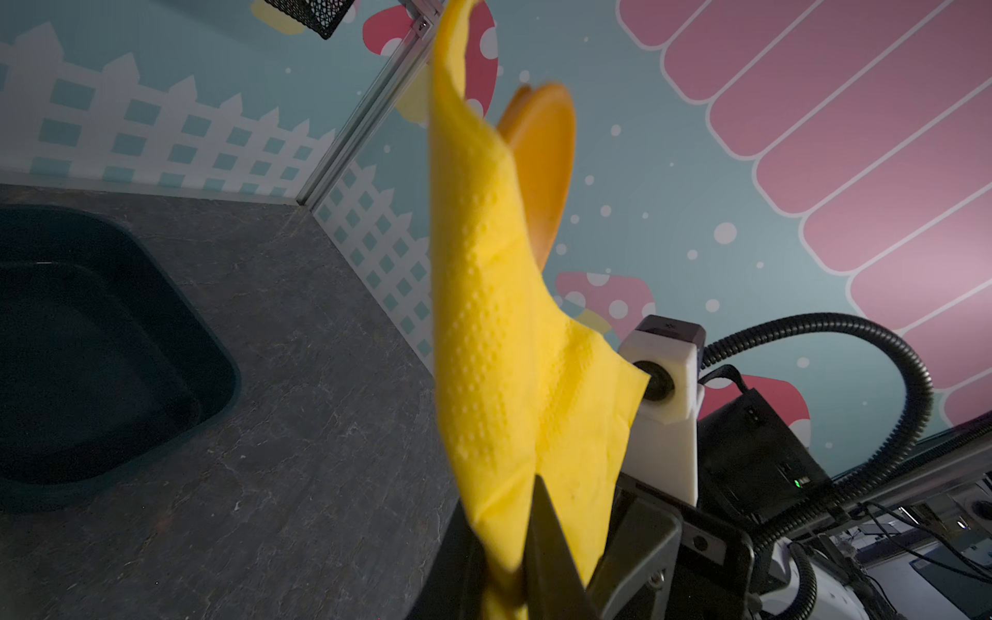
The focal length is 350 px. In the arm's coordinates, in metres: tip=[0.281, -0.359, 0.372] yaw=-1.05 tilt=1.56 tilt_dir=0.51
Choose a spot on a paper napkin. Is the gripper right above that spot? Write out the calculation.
Paper napkin: at (499, 349)
Spot straight below the gripper: below the picture
Gap right in the picture ~ -0.036 m
Gap up in the picture ~ -0.007 m (measured parallel to the ground, though from here the point appears above the landing spot)
Picture right, in the arm's axes = (cos(yaw), sin(yaw)) = (cos(-1.05), sin(-1.05)) = (0.498, -0.867)
Picture up, in the arm's axes = (-sin(yaw), cos(yaw)) = (0.867, 0.498)
Move = gap right * picture right + gap up * picture up = -0.036 * (0.498, -0.867) + (-0.007) * (0.867, 0.498) = (-0.024, 0.028) m
New position = tip + move = (0.281, -0.359) + (-0.024, 0.028) = (0.257, -0.331) m
Distance to move = sqrt((-0.024)**2 + 0.028**2) = 0.037 m
Lined up (within 0.02 m)? 0.037 >= 0.02, so no
